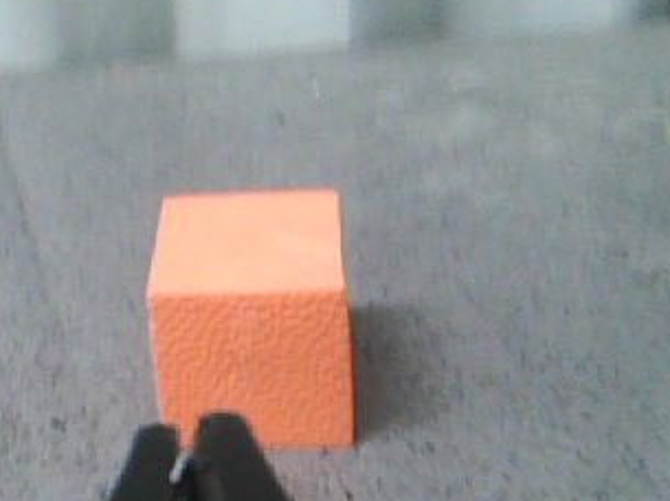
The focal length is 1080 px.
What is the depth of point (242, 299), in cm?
30.9
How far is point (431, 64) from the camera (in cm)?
62.5
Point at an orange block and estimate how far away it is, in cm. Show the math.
Pixel: (249, 297)
Edge pixels: (153, 324), (348, 316)
Apparent size = √((348 − 153)² + (324 − 316)²) = 195 px
Physical size ≈ 5.7 cm
Depth = focal length × physical size / apparent size = 1080 × 5.7 / 195 = 31.6 cm
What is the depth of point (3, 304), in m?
0.427
